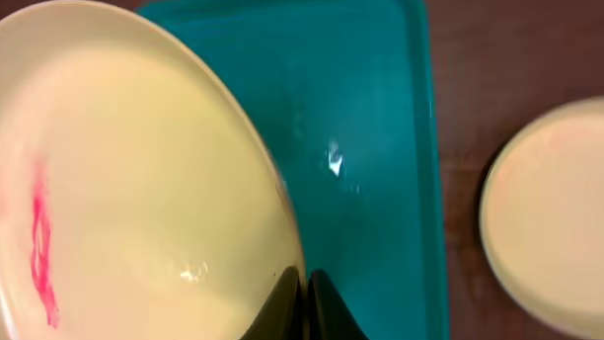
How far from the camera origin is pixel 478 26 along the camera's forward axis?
29.6 cm

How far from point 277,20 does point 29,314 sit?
294 millimetres

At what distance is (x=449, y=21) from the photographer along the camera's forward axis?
300 mm

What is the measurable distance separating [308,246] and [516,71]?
249 mm

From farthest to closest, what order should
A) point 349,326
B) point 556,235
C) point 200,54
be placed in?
point 200,54 > point 556,235 > point 349,326

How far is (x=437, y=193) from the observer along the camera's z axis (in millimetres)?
287

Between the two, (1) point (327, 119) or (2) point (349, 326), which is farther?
(1) point (327, 119)

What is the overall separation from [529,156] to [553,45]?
0.105 metres

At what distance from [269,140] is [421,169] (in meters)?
0.145

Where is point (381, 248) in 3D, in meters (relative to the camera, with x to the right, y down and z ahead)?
(0.072, 0.071, 0.291)

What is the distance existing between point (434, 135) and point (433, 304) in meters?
0.149

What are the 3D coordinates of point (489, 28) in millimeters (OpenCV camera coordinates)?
(174, -132, 294)

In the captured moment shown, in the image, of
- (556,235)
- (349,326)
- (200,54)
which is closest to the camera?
(349,326)

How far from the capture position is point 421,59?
290mm

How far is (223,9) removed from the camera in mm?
330

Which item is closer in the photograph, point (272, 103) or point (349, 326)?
point (349, 326)

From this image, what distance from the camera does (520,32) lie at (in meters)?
0.290

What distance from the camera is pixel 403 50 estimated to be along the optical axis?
0.987 feet

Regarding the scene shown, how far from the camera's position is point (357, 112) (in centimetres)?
30.4

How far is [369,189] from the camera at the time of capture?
0.972ft

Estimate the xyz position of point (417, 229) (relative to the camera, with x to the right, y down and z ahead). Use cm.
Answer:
(10.4, 5.4, 28.7)

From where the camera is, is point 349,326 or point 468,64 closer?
point 349,326

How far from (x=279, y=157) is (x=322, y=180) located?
47mm
